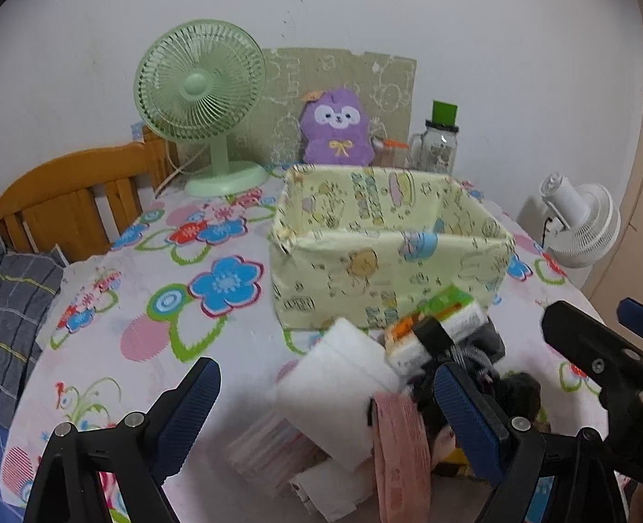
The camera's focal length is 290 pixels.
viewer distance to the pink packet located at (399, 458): 5.0 inches.
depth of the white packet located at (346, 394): 6.0 inches.
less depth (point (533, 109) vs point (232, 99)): Point (232, 99).
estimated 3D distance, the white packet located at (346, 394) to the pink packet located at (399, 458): 2.0 inches.
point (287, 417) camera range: 5.5 inches.
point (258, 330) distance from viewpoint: 9.6 inches.
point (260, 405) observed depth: 7.3 inches.
